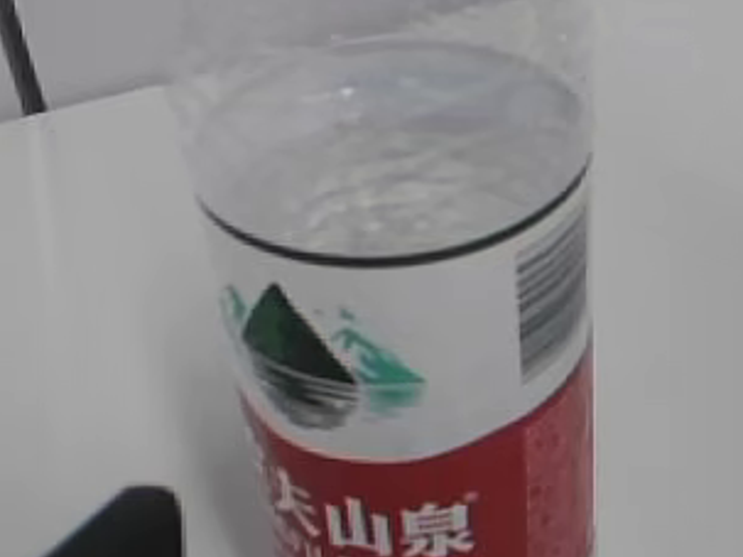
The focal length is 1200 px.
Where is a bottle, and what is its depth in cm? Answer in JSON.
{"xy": [381, 92], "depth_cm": 15.5}
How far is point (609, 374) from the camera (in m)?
0.310
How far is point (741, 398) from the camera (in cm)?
30.0
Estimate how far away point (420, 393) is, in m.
0.169
